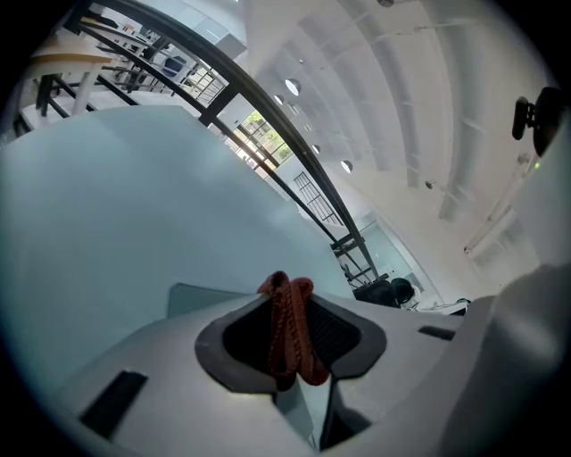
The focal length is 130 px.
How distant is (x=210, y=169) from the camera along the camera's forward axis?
276 mm

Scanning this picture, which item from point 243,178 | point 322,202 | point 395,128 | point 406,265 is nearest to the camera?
point 243,178

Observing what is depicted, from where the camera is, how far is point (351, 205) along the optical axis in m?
5.10

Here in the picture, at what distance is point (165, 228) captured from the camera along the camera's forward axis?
0.12m

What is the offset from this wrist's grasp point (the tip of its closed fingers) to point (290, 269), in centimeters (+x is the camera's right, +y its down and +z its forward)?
(0.0, 5.1, 20.3)

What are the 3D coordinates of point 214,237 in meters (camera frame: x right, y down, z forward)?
(-0.107, 0.018, 0.184)

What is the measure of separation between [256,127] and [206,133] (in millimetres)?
6872

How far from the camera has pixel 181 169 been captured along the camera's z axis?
19.6 cm

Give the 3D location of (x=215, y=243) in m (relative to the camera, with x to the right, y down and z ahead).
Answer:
(-0.103, 0.025, 0.179)

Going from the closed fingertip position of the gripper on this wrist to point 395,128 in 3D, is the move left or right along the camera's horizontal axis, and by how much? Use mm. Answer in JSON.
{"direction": "right", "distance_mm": 2884}

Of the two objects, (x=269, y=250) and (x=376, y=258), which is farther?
(x=376, y=258)

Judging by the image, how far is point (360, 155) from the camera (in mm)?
4806

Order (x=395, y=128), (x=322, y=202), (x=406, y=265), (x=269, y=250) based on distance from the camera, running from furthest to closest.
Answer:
(x=322, y=202) > (x=406, y=265) > (x=395, y=128) > (x=269, y=250)

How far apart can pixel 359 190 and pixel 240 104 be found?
252.58 inches

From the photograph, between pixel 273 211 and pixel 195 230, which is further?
pixel 273 211

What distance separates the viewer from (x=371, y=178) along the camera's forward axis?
4.67 meters

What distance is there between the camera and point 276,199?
0.57 metres

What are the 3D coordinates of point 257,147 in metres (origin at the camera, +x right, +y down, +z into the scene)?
(-1.480, -3.925, 6.133)

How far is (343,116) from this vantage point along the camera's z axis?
378.2 centimetres

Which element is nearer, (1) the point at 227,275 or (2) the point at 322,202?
(1) the point at 227,275

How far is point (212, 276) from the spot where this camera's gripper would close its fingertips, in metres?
0.10

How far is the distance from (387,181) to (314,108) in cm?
419.7

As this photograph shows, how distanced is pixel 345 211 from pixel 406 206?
424.1cm

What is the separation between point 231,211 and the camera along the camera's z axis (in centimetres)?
25.7

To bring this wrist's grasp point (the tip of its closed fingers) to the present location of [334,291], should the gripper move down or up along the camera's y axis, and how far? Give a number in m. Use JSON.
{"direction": "down", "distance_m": 0.200}

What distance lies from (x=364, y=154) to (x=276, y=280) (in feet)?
20.18

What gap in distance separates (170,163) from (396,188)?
5.62 meters
